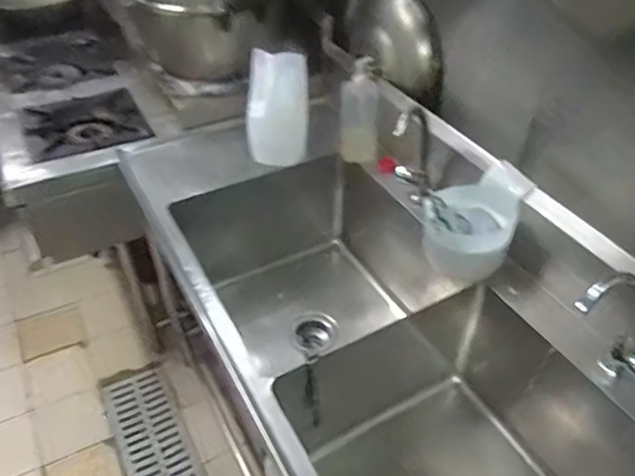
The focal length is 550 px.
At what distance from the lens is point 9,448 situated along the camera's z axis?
72.24 inches

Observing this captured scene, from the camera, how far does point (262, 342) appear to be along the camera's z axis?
141.3 cm

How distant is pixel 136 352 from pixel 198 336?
0.833 feet

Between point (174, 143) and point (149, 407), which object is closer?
point (174, 143)

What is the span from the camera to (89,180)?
4.732 feet

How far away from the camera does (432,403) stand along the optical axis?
126.7 centimetres

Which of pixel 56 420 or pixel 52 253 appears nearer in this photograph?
pixel 52 253

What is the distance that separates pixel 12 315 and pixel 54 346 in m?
0.296

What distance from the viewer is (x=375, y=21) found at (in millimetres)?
1397

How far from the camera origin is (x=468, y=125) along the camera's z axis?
126.0cm

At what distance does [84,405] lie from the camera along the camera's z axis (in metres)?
1.969

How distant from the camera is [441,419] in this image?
126.4cm

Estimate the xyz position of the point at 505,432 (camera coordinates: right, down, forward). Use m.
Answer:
(0.409, 0.423, 1.185)

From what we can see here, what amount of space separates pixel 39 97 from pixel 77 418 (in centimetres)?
108.5

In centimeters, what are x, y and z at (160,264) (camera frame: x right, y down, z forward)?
(-43.7, 7.4, 154.0)

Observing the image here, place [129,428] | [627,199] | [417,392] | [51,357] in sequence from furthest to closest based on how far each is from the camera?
[51,357], [129,428], [417,392], [627,199]

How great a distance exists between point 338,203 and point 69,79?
1110 millimetres

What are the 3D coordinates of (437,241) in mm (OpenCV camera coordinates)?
(225, 6, 1023)

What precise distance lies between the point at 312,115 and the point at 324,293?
0.543 meters

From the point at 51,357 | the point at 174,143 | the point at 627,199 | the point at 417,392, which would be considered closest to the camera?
the point at 627,199

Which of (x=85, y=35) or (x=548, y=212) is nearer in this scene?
(x=548, y=212)

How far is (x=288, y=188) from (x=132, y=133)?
47.6cm

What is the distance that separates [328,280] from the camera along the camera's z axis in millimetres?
1662
